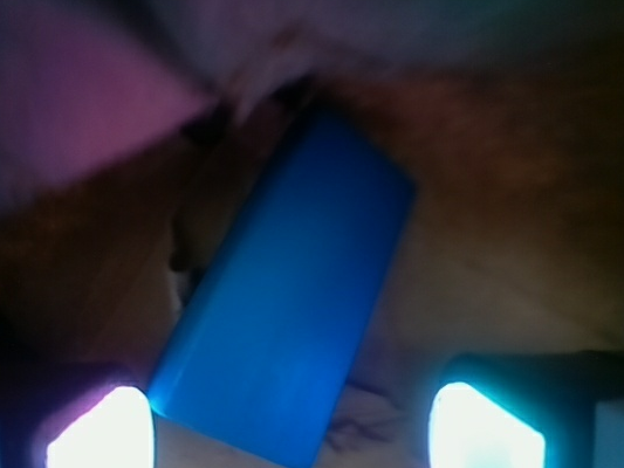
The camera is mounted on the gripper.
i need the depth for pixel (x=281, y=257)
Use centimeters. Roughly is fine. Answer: 9
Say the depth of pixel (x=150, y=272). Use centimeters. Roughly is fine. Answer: 10
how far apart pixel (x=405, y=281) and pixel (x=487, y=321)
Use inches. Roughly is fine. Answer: 1
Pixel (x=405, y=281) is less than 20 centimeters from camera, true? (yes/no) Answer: Yes
